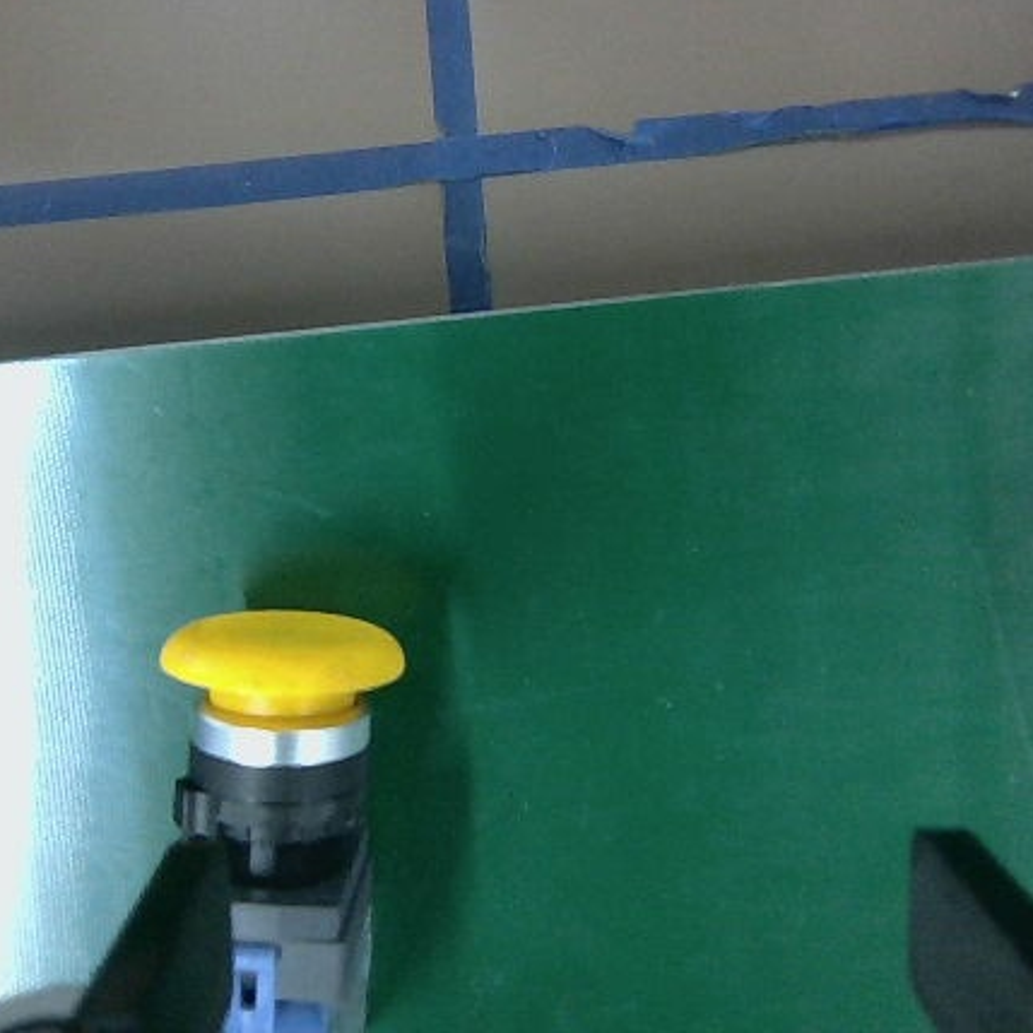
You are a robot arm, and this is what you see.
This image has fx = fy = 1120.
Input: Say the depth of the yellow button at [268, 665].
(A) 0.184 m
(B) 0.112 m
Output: A
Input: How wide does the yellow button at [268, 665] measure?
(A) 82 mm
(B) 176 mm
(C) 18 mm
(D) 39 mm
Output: C
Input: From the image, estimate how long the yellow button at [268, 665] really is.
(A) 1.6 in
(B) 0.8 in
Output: A
